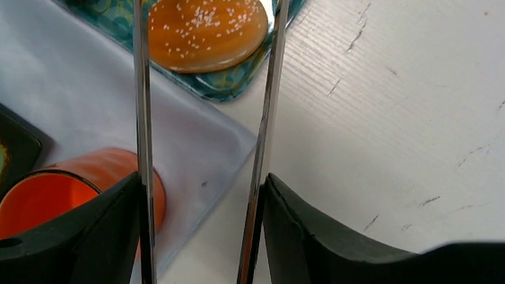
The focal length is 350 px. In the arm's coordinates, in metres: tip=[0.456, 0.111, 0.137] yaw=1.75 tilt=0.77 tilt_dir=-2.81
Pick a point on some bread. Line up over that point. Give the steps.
Bread: pixel (207, 26)
Spot straight below the gripper: (231, 145)
Offset right in the picture: about -0.010 m
Offset up in the picture: about 0.075 m
Picture right, in the arm's axes = (cos(yaw), sin(yaw)) = (cos(1.75), sin(1.75)) = (-0.178, 0.984)
Picture up, in the arm's axes = (-sin(yaw), cos(yaw)) = (-0.984, -0.178)
Move = offset right * picture right + offset up * picture up = -0.010 * (-0.178, 0.984) + 0.075 * (-0.984, -0.178) = (-0.072, -0.023) m
New position = tip + move = (0.456, 0.111) + (-0.072, -0.023) = (0.384, 0.088) m
Distance to move = sqrt((-0.072)^2 + (-0.023)^2) = 0.076 m
Lined up already (within 0.02 m)? 0.076 >= 0.02, so no
